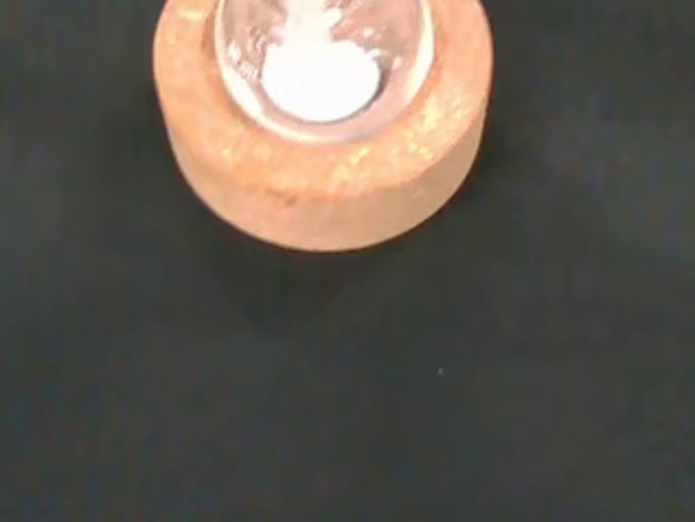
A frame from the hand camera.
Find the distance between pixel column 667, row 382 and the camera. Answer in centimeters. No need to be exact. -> 31 cm
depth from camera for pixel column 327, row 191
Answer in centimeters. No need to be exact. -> 29 cm
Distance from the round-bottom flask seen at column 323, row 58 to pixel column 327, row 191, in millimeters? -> 30 mm
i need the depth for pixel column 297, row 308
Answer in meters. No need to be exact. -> 0.31 m
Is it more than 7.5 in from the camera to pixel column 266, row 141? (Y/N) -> Y
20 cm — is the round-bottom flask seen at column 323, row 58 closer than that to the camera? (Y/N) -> N
